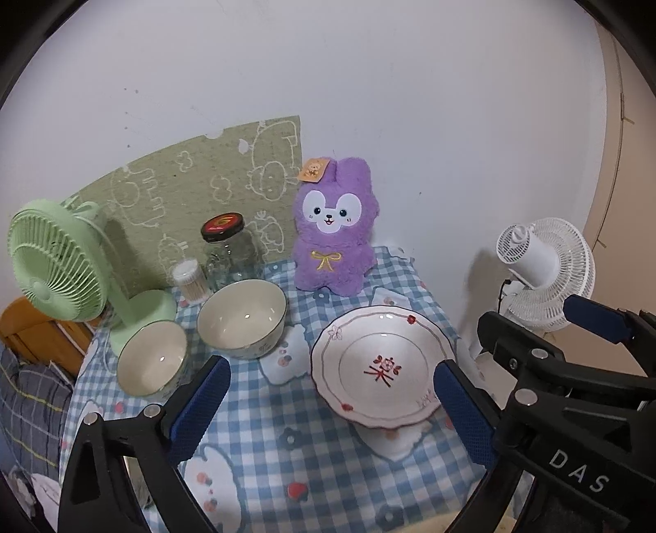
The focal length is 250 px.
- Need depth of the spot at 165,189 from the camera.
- 353 mm
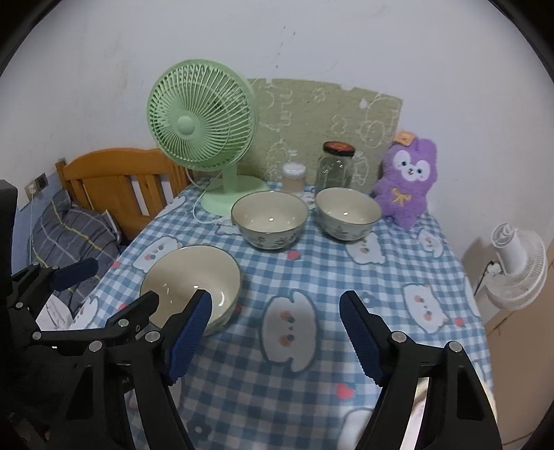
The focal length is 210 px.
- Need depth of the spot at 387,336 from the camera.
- 72 mm
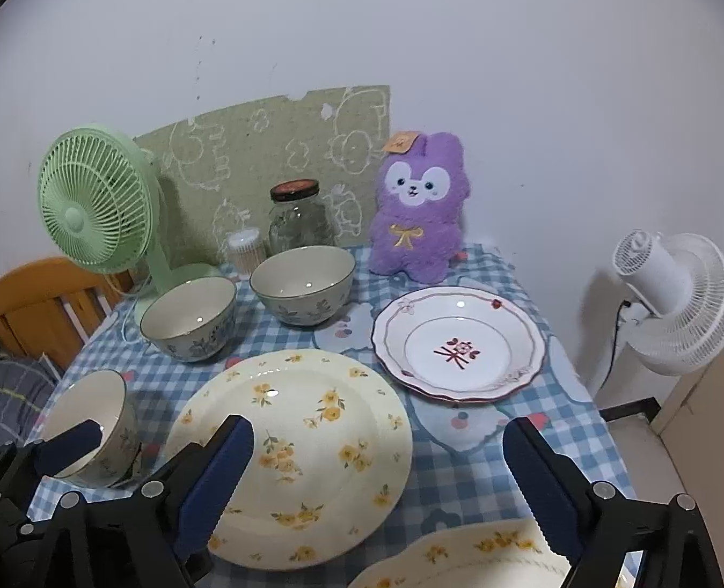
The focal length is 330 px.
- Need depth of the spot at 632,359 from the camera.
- 764 mm
